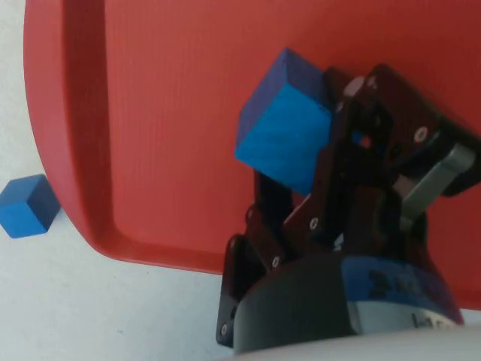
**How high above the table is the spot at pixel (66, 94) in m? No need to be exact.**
0.03

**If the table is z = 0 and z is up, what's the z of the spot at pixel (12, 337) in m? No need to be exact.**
0.00

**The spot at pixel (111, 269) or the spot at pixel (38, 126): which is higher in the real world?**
spot at pixel (38, 126)

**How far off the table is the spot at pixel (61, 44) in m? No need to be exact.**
0.03

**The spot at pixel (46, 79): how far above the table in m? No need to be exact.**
0.03

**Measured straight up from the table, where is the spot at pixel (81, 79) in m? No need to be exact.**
0.02

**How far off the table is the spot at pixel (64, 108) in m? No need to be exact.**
0.03

